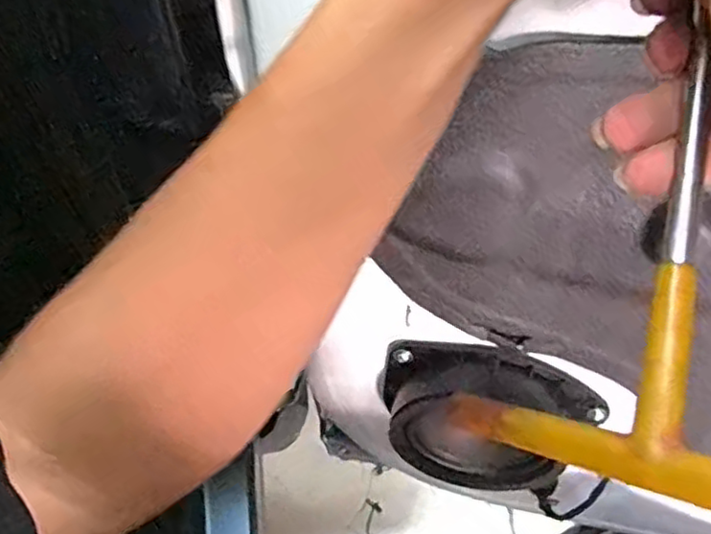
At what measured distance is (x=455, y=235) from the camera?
37.3 cm

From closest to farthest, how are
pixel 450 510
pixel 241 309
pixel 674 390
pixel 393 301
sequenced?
pixel 674 390
pixel 241 309
pixel 393 301
pixel 450 510

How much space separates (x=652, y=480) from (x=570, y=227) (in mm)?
197

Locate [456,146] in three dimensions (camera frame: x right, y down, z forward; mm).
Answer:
(49, -59, 327)

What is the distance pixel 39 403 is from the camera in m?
0.227

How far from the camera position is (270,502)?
3.814 ft

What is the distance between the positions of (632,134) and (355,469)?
40.74 inches

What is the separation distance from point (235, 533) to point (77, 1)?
0.484 m

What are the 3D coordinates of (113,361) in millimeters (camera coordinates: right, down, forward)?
(-79, 31, 222)

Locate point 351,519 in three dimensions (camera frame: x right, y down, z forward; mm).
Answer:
(-7, 419, 1113)

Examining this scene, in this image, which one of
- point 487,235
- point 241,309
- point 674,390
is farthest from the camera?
point 487,235

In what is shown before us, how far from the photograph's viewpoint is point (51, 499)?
9.25 inches

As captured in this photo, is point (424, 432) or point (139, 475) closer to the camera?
point (139, 475)

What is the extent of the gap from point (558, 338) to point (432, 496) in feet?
2.506

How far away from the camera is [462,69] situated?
0.639 ft

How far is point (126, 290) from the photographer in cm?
21.8

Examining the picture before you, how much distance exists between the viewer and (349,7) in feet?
0.589

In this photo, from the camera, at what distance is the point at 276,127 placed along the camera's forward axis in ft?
0.638

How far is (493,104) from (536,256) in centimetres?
10.7

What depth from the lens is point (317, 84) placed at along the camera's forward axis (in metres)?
0.189

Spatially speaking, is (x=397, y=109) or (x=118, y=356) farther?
(x=118, y=356)

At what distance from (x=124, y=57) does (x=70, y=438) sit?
0.268 metres

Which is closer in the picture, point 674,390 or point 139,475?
point 674,390
